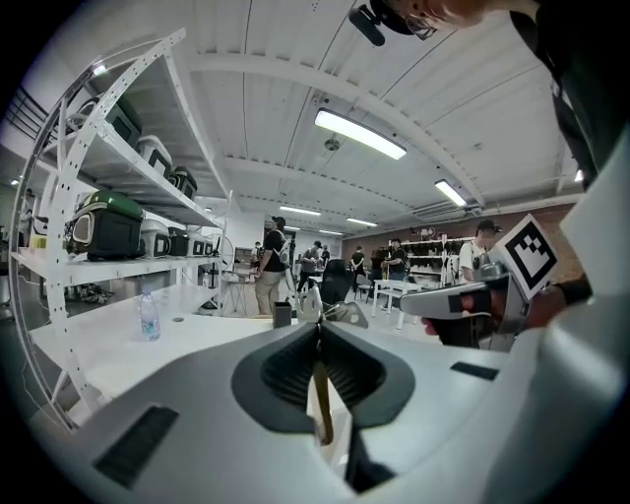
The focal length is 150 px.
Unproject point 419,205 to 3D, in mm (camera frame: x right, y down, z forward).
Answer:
(2920, -1320, 3573)

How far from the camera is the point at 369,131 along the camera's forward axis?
1.238 metres

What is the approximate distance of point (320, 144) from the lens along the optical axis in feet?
6.384

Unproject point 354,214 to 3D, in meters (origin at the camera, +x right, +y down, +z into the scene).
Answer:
(1.234, -1.203, 4.518)

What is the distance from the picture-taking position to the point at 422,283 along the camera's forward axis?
354.9 centimetres

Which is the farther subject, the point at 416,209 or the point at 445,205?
the point at 416,209

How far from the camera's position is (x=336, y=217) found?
4.693 metres

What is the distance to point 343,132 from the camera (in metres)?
1.312

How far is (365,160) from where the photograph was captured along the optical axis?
2213mm

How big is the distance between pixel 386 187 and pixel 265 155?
8.530 ft

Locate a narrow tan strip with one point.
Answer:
(320,395)

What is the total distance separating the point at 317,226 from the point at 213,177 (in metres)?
3.867

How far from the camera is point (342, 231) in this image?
498.8 cm

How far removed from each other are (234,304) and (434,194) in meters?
5.054

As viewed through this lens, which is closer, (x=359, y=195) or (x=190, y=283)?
(x=190, y=283)

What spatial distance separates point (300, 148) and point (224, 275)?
2374 millimetres

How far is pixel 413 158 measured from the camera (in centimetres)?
190.4

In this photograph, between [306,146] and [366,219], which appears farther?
[366,219]
